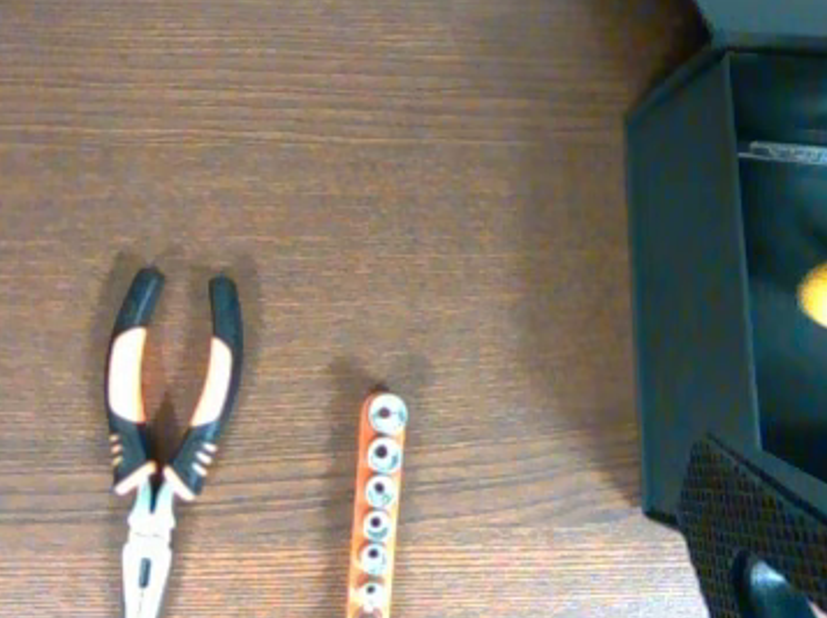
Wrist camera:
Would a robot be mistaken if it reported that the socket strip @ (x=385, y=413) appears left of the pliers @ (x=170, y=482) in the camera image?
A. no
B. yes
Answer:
B. yes
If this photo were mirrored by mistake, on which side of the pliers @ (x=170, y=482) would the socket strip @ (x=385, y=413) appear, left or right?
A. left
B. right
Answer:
A. left
